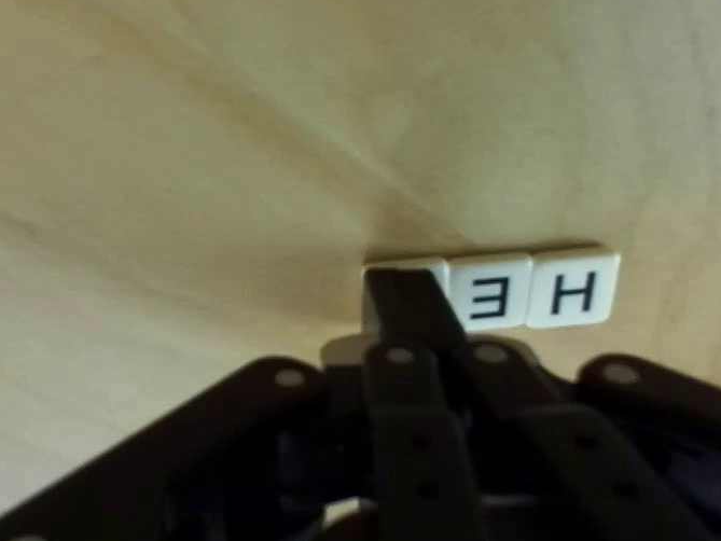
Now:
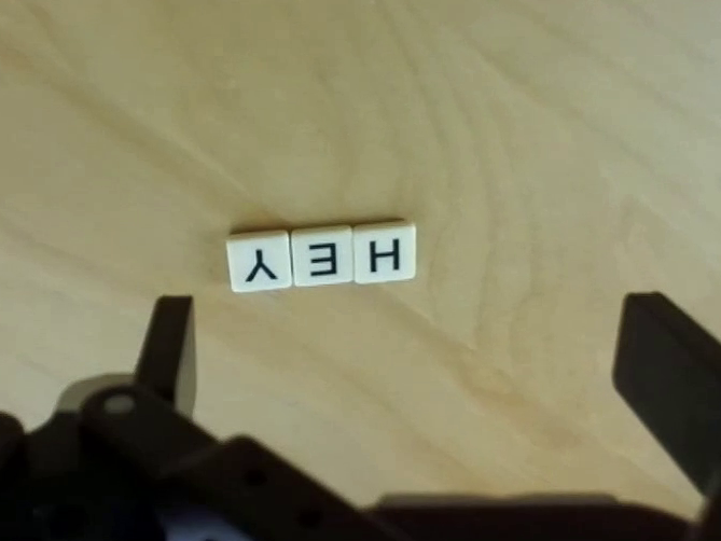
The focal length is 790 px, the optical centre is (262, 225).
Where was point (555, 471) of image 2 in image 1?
out of view
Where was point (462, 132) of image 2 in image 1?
out of view
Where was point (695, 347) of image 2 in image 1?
on the gripper
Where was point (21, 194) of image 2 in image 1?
[123, 223]
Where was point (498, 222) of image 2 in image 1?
out of view
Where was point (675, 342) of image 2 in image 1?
on the gripper
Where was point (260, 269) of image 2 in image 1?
hidden
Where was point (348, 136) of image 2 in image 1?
[587, 136]
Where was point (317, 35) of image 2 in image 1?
out of view
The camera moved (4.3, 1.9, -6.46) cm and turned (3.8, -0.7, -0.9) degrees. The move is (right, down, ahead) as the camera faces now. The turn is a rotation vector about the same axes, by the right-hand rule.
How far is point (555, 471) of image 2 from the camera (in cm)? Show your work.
In image 1: out of view, so can't triangulate
Depth ≈ 28.9 cm
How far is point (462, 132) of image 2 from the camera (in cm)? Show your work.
In image 1: out of view, so can't triangulate
Depth ≈ 22.4 cm
